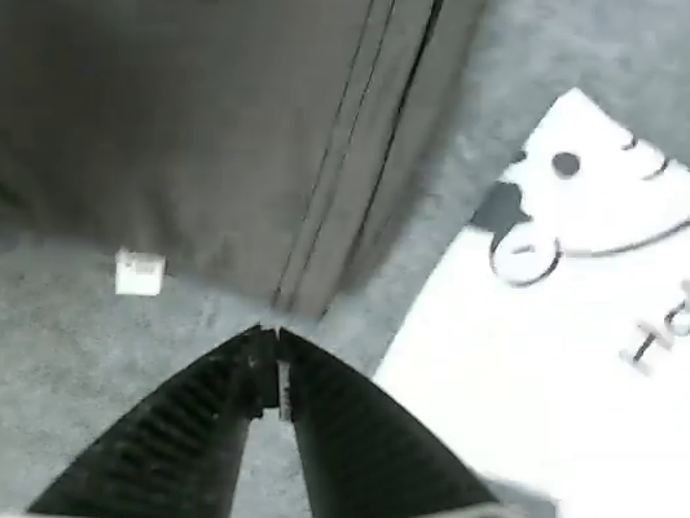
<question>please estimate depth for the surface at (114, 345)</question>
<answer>around 23.5 cm</answer>
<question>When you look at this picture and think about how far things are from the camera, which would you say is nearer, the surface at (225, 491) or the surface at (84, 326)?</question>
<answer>the surface at (225, 491)</answer>
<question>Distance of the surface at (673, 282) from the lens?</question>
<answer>around 22.7 cm</answer>
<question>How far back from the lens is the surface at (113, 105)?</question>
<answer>around 20.7 cm</answer>
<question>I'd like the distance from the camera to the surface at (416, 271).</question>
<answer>around 23.3 cm</answer>
